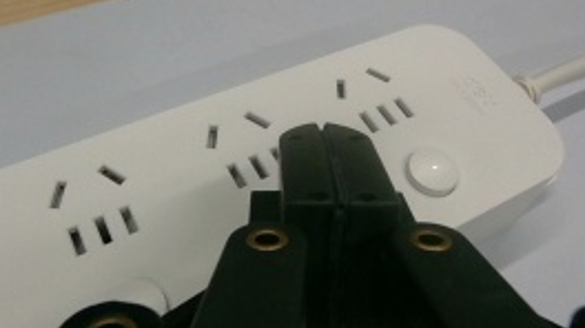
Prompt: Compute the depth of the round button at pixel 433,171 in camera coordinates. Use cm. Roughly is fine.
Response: 13 cm from the camera.

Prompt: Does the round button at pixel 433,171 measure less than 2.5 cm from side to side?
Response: yes

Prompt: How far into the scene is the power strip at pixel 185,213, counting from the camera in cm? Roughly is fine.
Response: 12 cm or so.

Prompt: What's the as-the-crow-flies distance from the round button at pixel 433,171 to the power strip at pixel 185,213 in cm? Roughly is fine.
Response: Around 7 cm.

